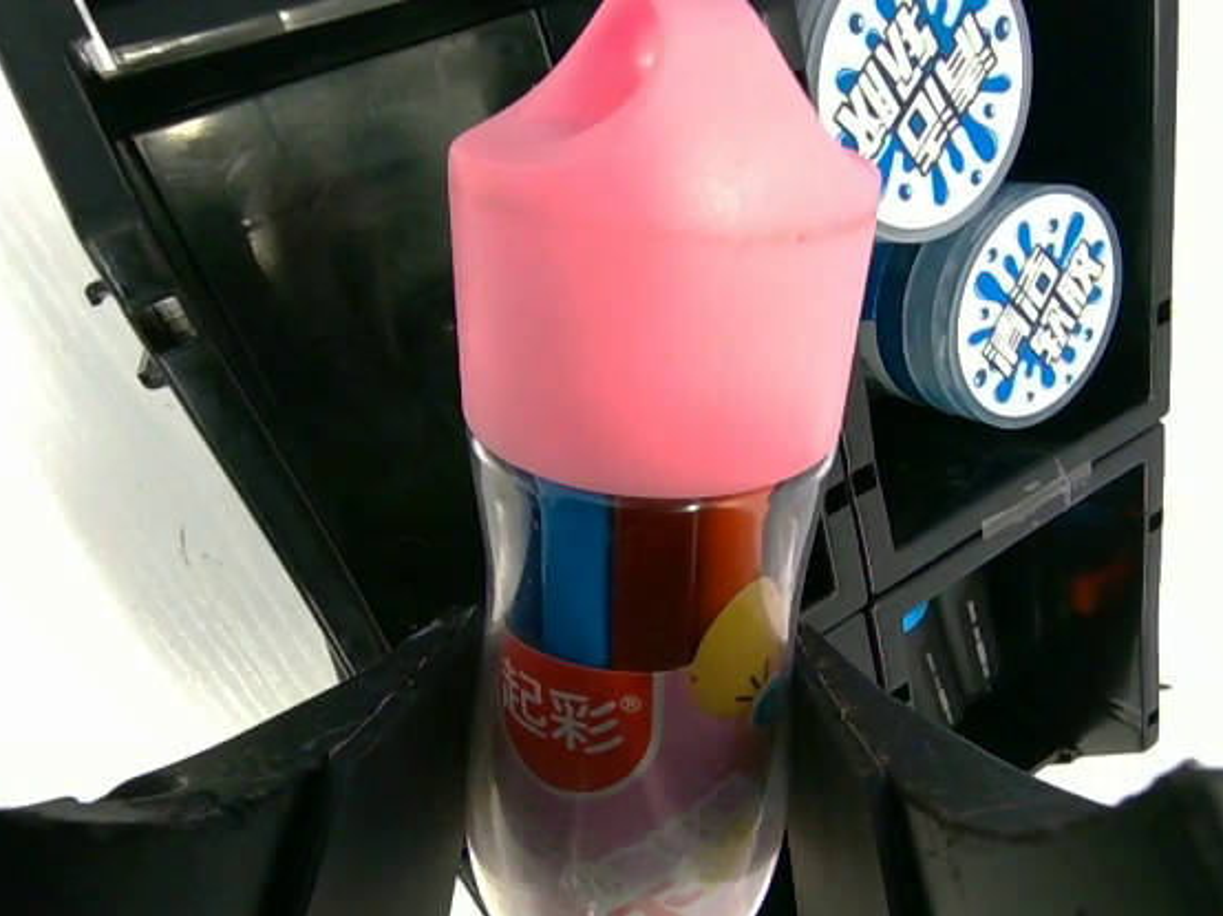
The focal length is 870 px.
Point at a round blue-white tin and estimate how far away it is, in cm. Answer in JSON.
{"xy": [1005, 310], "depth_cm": 22.2}
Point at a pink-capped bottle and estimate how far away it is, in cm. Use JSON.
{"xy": [667, 226], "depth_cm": 8.2}
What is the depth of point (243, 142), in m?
0.192
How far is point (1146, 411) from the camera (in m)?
0.255
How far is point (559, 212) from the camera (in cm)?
8.3
